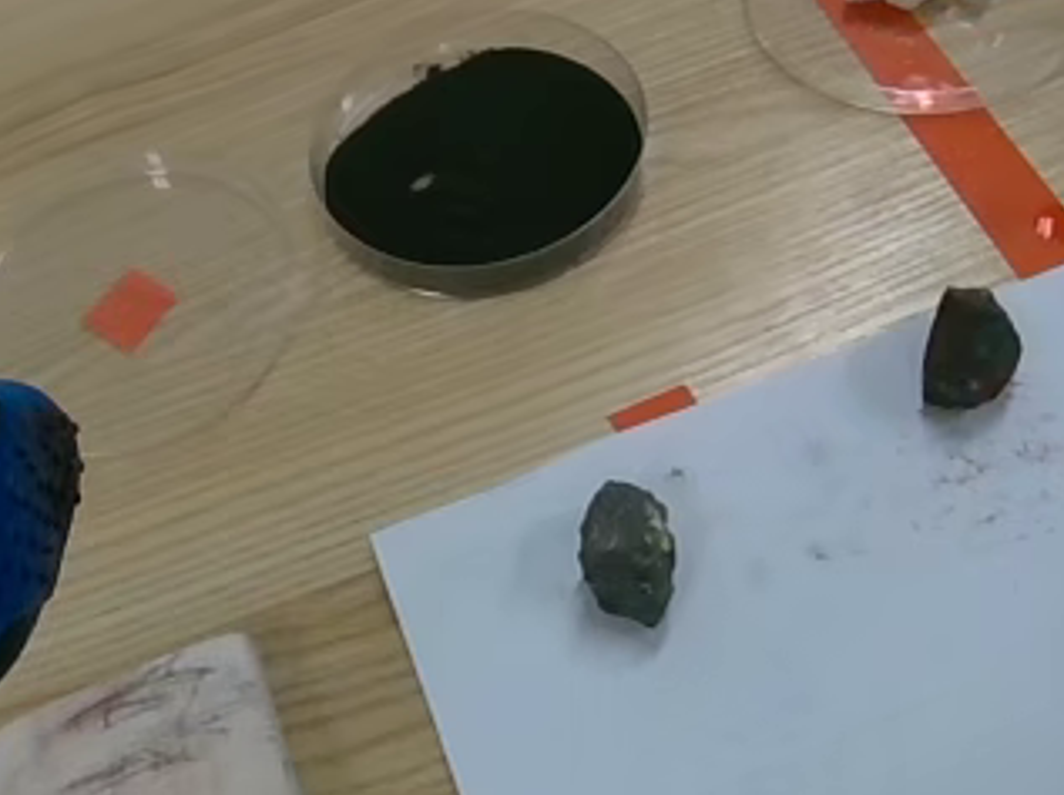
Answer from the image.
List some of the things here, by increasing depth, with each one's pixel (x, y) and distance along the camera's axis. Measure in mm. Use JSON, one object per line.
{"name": "dark rock", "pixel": [625, 555], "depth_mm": 265}
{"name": "dark rock", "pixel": [971, 353], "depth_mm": 279}
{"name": "black powder", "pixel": [491, 155], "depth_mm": 344}
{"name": "petri dish", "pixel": [498, 152], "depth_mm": 345}

